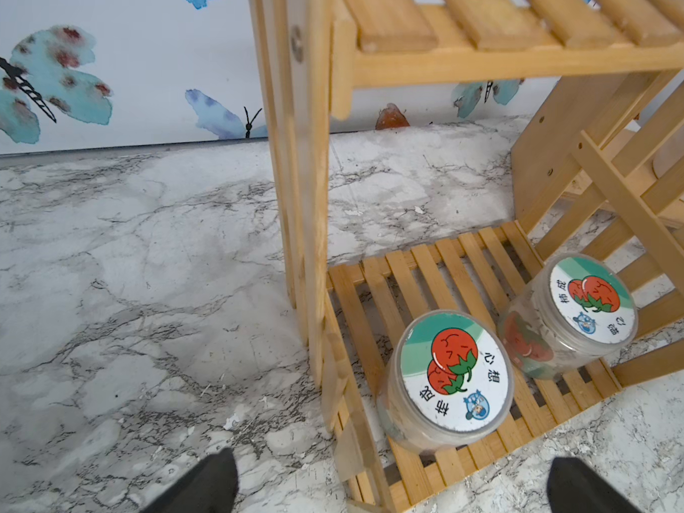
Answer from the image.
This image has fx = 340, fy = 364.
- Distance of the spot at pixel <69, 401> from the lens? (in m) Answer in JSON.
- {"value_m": 0.291}
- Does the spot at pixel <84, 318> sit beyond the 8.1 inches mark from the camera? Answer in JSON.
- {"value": true}
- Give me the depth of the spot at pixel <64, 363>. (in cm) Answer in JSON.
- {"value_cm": 30.6}
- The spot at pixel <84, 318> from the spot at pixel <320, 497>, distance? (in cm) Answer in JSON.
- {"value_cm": 24.8}
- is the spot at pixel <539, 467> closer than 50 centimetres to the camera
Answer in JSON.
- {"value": true}
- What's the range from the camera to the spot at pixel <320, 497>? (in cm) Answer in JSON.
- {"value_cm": 26.1}
